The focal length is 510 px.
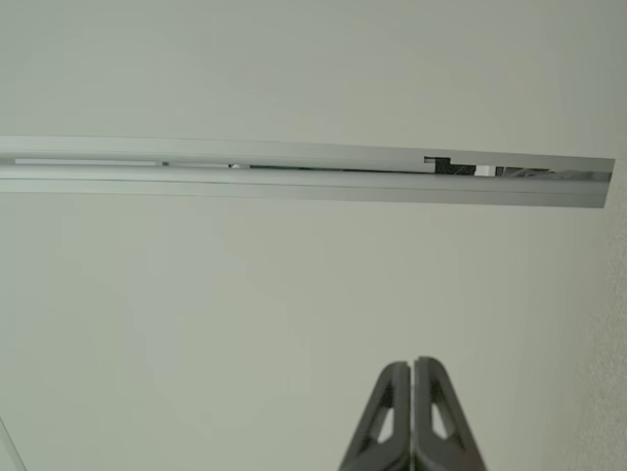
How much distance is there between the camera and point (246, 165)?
0.66 meters

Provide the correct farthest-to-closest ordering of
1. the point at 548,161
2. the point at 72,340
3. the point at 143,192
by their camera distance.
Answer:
the point at 72,340 > the point at 143,192 > the point at 548,161

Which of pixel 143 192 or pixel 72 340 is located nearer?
pixel 143 192

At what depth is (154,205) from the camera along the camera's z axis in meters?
0.69

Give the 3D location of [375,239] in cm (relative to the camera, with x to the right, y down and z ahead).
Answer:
(8.1, 0.6, 66.0)

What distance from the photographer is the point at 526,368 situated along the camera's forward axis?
0.70 m

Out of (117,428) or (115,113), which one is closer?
(115,113)

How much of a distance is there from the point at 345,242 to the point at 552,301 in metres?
0.29

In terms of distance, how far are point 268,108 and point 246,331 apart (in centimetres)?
31.3

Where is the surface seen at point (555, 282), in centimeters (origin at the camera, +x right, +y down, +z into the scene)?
(32.4, 6.2, 63.5)

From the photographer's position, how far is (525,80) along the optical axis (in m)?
0.57

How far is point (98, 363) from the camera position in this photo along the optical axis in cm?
80.9

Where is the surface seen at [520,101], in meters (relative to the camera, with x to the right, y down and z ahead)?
(0.241, -0.158, 0.575)

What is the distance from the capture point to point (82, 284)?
757mm

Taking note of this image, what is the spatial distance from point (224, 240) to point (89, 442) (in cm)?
45.6

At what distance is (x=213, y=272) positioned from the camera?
71.6cm

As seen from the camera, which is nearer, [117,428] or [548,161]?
[548,161]

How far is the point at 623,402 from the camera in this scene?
28.0cm

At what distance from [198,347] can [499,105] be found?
0.53m

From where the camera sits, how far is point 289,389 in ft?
2.54

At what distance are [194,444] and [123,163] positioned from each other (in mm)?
463

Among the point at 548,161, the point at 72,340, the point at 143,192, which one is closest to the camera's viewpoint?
the point at 548,161

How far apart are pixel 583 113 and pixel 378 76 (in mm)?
245
